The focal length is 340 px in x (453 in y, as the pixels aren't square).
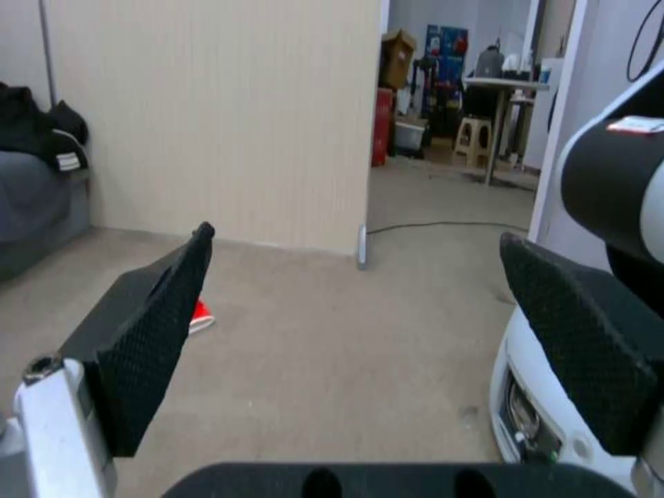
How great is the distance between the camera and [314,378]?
844mm

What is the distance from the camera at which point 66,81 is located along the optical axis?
4.374ft

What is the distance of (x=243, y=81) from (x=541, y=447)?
1287 mm

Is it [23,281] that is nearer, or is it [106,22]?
[23,281]

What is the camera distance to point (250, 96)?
135.7 centimetres

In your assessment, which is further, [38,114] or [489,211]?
[489,211]

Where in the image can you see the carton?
[202,317]

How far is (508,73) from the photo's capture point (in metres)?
2.91

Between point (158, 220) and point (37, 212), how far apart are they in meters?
0.41

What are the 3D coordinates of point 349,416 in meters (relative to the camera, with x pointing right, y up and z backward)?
(0.033, -0.277, -0.756)

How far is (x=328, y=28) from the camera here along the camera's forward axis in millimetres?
1301

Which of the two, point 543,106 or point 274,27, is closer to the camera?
point 274,27

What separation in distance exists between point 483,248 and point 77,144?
1.83 metres

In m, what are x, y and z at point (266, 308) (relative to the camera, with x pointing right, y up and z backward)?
(-0.216, -0.140, -1.083)

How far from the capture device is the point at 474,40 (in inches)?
248.98

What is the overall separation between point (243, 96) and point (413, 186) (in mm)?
1776

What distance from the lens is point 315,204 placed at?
146.7cm

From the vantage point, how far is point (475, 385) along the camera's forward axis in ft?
2.87
